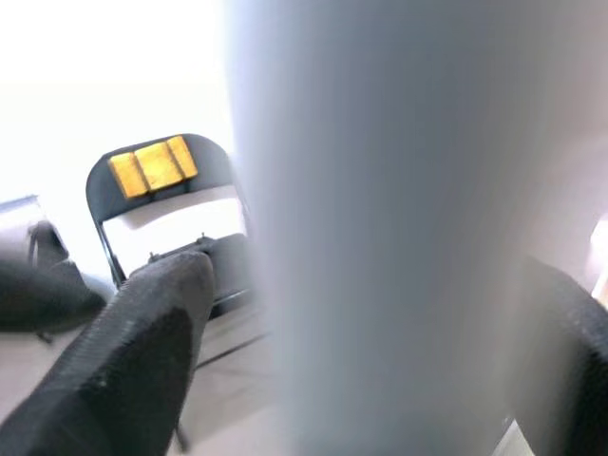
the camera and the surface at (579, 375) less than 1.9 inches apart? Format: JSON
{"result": false}
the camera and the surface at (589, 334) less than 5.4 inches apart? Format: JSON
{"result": true}
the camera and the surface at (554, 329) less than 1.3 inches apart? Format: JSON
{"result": false}
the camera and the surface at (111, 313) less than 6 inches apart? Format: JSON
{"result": true}
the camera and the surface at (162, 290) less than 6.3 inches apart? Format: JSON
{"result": true}
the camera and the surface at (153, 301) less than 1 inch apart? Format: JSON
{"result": false}
